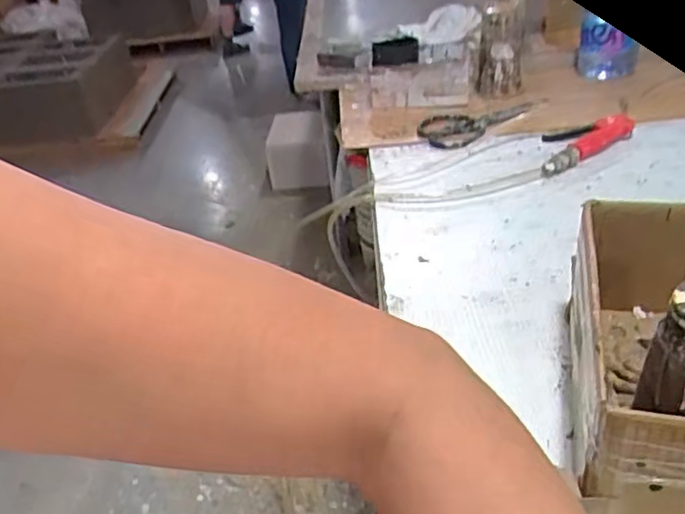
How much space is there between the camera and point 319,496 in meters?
1.461

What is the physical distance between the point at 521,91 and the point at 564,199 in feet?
1.306

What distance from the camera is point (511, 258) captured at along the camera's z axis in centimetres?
71.3

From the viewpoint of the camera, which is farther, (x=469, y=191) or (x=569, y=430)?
(x=469, y=191)

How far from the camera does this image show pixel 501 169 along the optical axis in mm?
875

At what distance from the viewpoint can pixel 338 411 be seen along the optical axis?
221 millimetres

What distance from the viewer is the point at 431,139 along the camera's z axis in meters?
0.981

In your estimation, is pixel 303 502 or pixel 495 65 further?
pixel 303 502

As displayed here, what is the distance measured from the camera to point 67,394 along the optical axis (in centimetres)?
17.7

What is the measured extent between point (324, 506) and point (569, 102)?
1019 millimetres

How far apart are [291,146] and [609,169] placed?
1.863 m

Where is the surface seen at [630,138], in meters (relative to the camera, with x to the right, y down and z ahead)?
(0.409, -0.168, 0.897)

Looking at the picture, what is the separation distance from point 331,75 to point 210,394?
1.114 metres

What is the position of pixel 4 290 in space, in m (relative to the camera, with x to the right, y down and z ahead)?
(-0.086, 0.008, 0.162)

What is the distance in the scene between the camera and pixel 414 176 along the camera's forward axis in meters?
0.877

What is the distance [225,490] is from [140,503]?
0.203 m

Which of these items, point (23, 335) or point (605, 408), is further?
point (605, 408)

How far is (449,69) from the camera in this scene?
1.035 m

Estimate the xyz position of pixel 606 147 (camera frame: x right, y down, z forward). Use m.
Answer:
(0.369, -0.153, 0.883)

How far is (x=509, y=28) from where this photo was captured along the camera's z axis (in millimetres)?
1035

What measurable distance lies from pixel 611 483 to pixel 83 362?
340 mm

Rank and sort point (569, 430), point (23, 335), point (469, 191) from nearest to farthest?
point (23, 335)
point (569, 430)
point (469, 191)

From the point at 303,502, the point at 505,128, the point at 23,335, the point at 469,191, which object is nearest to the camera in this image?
the point at 23,335
